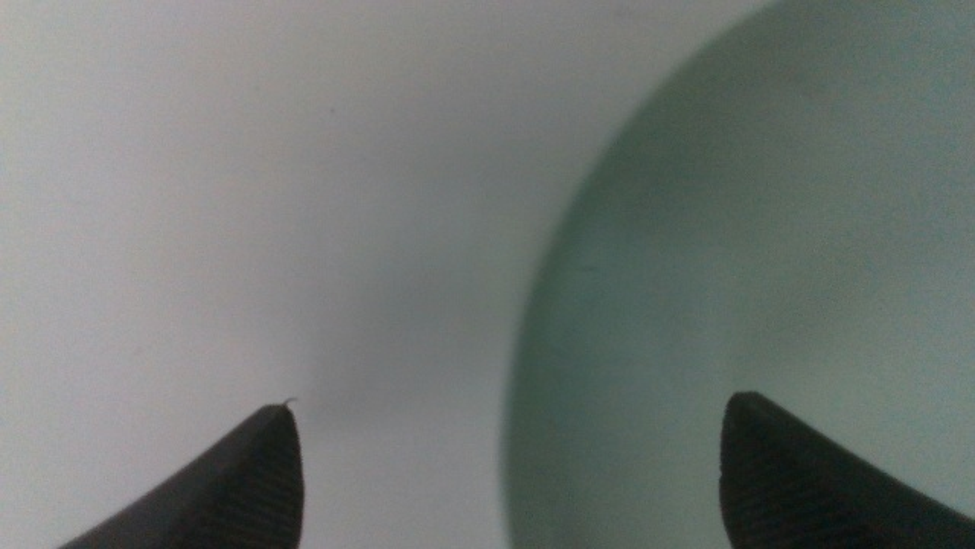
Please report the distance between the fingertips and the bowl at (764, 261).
~74 millimeters

